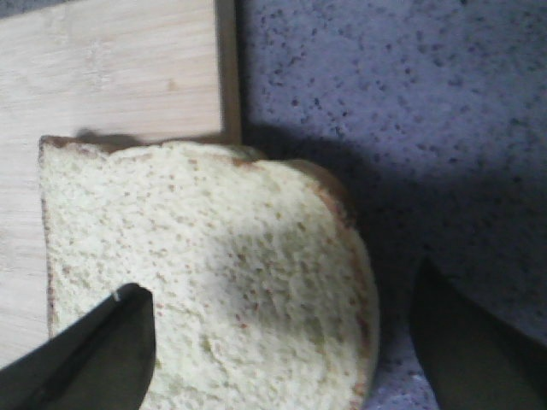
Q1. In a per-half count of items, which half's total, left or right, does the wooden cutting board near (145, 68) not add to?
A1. Right

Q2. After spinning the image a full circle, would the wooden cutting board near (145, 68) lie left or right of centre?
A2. Left

